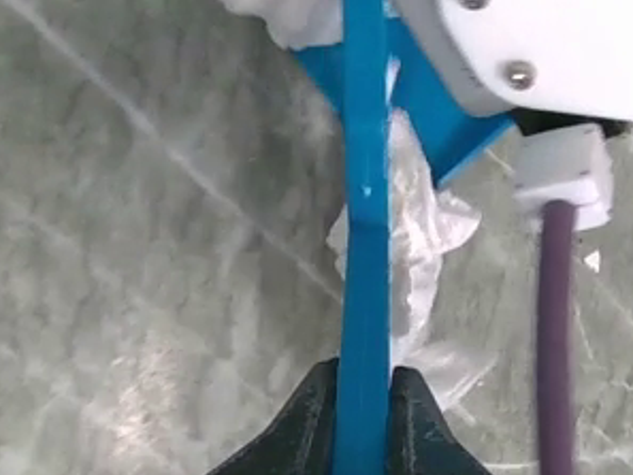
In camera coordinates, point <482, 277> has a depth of 12.0 inches.
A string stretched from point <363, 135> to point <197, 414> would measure 5.8 inches.
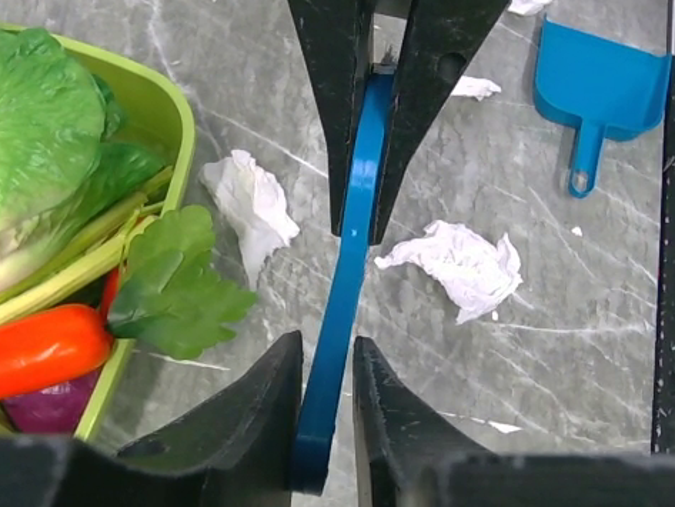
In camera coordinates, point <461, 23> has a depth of 5.2 inches.
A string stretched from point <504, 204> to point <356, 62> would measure 14.0 inches.
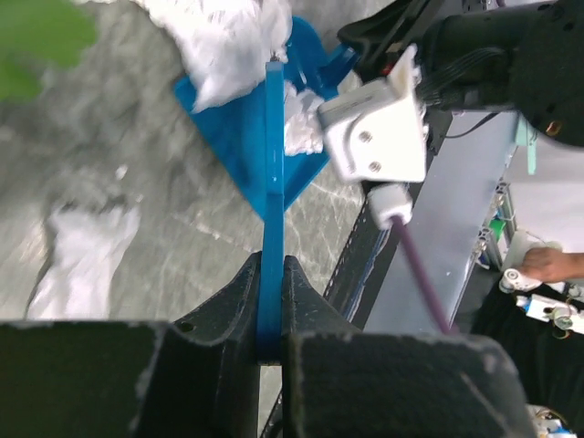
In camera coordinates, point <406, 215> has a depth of 7.4 inches.
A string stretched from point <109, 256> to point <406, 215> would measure 6.8 inches.
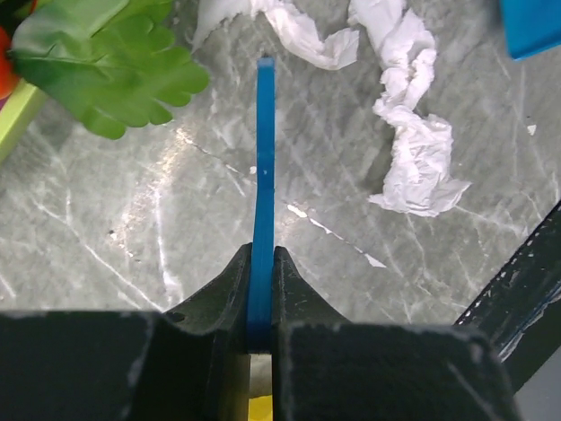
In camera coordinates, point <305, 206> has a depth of 11.8 inches.
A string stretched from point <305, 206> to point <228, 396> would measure 9.4 inches.
